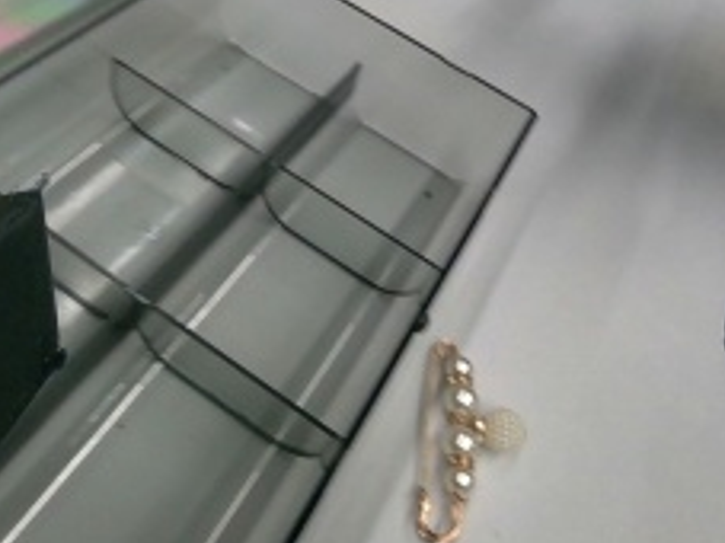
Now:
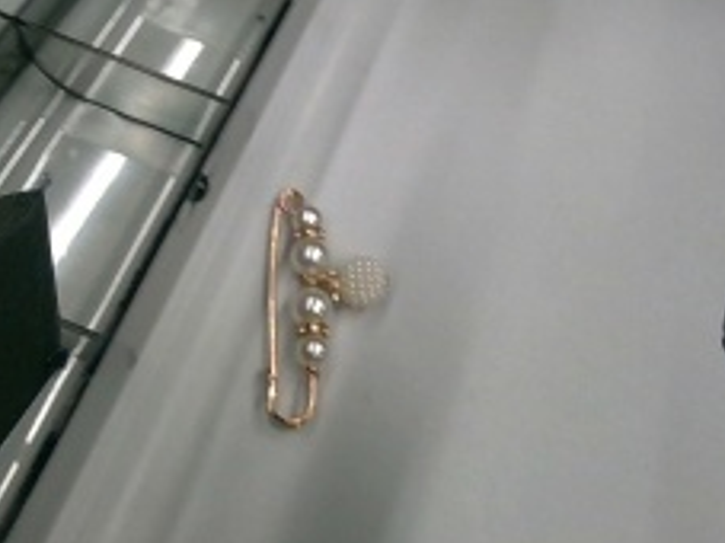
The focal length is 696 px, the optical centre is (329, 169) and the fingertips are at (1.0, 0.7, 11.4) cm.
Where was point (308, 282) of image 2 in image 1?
[459, 421]
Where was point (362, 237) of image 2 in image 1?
[503, 393]
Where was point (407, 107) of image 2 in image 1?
[540, 291]
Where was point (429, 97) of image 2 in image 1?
[557, 287]
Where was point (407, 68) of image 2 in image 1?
[539, 259]
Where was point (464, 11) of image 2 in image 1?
[580, 221]
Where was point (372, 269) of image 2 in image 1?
[514, 421]
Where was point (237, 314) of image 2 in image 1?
[397, 435]
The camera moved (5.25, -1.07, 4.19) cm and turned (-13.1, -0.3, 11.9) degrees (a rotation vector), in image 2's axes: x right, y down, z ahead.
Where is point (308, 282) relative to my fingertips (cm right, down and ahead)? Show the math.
In image 1: (459, 421)
Lens distortion: small
Corrected for the turn = (459, 421) rotated by (13.1, 0.3, -11.9) degrees = (487, 223)
Shift in x = 487 - 308 = 179 px
Pixels from centre = 487 - 329 = 158 px
Depth = (focal length × move right - pixels from centre × move ahead) / shift = (696 × 5.25 - 158 × 4.19) / 179 = (3654 - 662.02) / 179 = 2991.98 / 179 = 16.7 cm
Right of the camera = (x - centre x) × depth / focal length = (308 - 329) × 16.7 / 696 = -0.5 cm
Down from the camera = (y - centre y) × depth / focal length = (282 - 169) × 16.7 / 696 = 2.7 cm
From the fingertips = (right, down, depth) - fingertips = (-0.5, 2.7, 16.7) - (1.0, 0.7, 11.4) = (-1.5, 2.0, 5.3) cm
Between the fingers? no
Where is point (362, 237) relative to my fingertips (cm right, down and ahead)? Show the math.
In image 1: (503, 393)
Lens distortion: small
Corrected for the turn = (503, 393) rotated by (13.1, 0.3, -11.9) degrees = (525, 189)
Shift in x = 525 - 362 = 163 px
Pixels from centre = 525 - 329 = 196 px
Depth = (focal length × move right - pixels from centre × move ahead) / shift = (696 × 5.25 - 196 × 4.19) / 163 = (3654 - 821.24) / 163 = 2832.76 / 163 = 17.4 cm
Right of the camera = (x - centre x) × depth / focal length = (362 - 329) × 17.4 / 696 = 0.8 cm
Down from the camera = (y - centre y) × depth / focal length = (237 - 169) × 17.4 / 696 = 1.7 cm
From the fingertips = (right, down, depth) - fingertips = (0.8, 1.7, 17.4) - (1.0, 0.7, 11.4) = (-0.2, 1.0, 6.0) cm
Between the fingers? no
